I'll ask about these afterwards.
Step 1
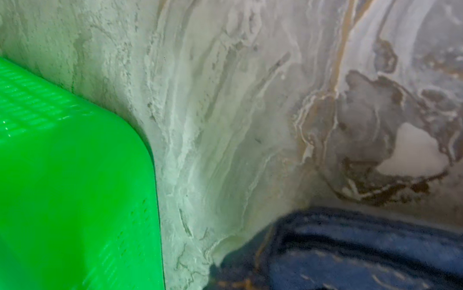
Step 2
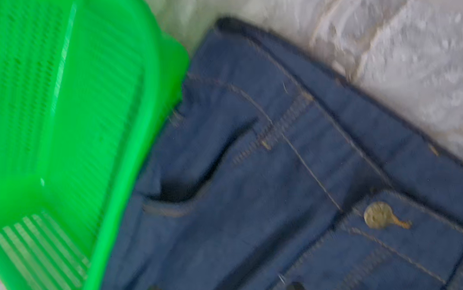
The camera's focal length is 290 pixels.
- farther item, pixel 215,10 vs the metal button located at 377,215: pixel 215,10
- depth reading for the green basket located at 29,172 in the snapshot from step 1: 124 mm
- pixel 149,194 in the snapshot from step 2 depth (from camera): 286 mm
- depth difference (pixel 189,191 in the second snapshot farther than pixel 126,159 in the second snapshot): 78 mm
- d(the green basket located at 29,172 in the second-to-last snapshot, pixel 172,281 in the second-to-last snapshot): 180 mm
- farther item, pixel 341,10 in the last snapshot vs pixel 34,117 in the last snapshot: pixel 34,117 in the last snapshot
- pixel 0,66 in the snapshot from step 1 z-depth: 201 mm
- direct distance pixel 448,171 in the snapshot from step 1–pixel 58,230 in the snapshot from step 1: 149 mm
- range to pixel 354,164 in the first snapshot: 116 mm
